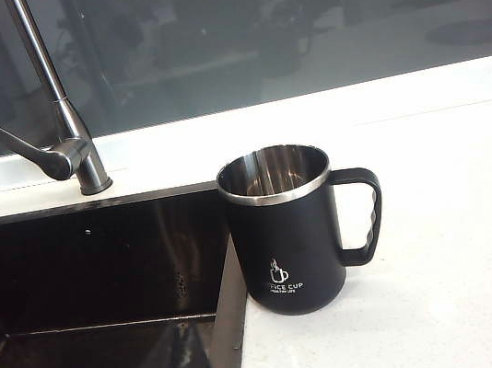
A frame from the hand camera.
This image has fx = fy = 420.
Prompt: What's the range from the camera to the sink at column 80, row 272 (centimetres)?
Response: 60.3 centimetres

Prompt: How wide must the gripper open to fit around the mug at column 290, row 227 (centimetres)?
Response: 10.8 centimetres

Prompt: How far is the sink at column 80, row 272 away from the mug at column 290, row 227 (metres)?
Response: 0.422 metres

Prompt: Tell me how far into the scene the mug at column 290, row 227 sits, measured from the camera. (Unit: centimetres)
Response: 27.9 centimetres

